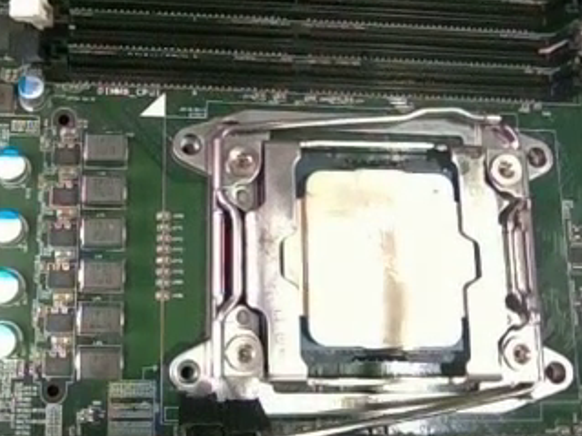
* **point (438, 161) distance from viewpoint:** 19.6 centimeters.
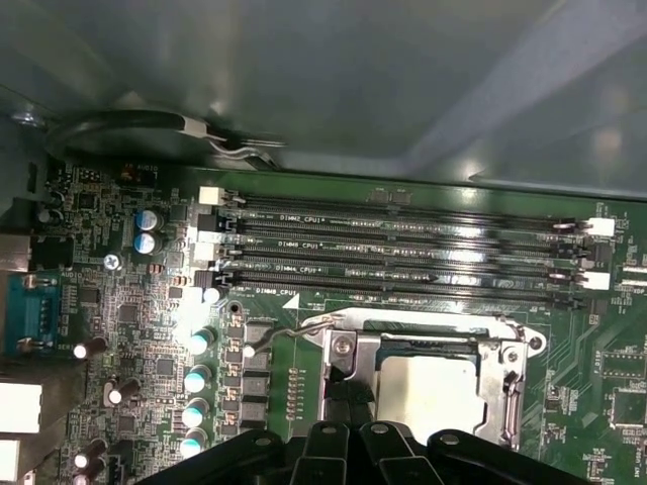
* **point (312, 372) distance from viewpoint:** 16.6 centimeters.
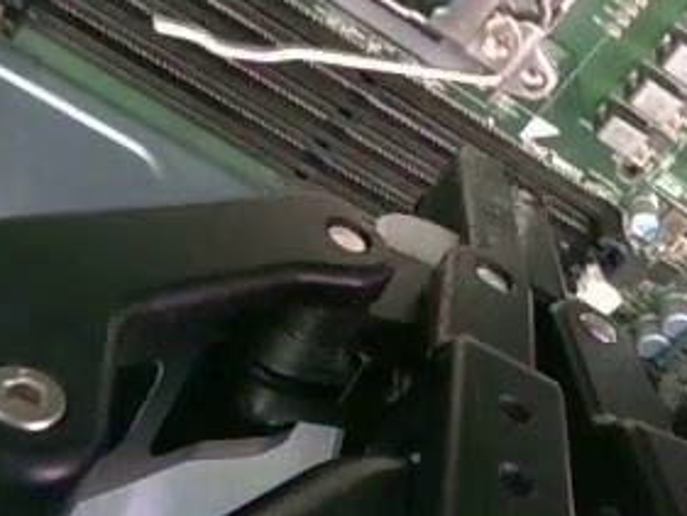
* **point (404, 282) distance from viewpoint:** 11.6 centimeters.
